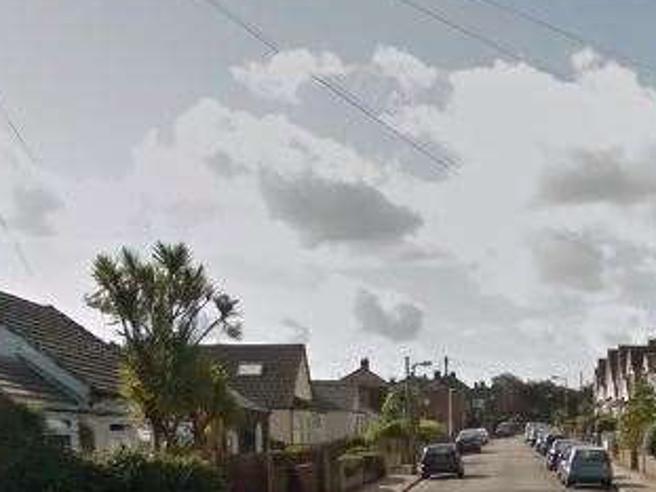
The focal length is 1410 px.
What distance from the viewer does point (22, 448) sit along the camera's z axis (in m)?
25.8

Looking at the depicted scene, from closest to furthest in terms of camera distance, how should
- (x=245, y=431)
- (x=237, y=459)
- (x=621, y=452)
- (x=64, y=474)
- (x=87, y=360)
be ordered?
(x=64, y=474) < (x=87, y=360) < (x=237, y=459) < (x=245, y=431) < (x=621, y=452)

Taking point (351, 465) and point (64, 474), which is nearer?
point (64, 474)

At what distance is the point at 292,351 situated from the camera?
2983 inches

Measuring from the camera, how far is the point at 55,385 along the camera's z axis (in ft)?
112

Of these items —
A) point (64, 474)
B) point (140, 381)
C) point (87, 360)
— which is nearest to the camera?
point (64, 474)

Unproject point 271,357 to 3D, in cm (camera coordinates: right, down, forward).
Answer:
(-301, 591, 7462)

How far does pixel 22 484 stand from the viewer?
81.9ft

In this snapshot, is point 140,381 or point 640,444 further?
point 640,444

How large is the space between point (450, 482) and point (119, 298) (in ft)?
93.1

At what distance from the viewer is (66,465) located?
25297 mm

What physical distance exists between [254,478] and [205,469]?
68.6 ft

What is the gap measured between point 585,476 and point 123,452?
82.6 ft

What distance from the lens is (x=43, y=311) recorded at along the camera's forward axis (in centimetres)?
4070

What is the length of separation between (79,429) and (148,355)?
514 cm

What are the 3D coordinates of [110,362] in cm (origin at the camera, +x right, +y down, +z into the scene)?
(-611, 327, 3994)

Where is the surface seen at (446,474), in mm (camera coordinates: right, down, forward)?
(4974, 9602, 59100)

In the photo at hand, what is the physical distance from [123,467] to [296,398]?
47.5 metres

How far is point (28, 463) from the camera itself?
25340 millimetres

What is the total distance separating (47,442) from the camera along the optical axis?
26.3 metres

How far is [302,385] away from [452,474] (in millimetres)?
19171

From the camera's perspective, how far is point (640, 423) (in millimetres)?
60265

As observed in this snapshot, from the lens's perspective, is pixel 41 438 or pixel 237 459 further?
pixel 237 459
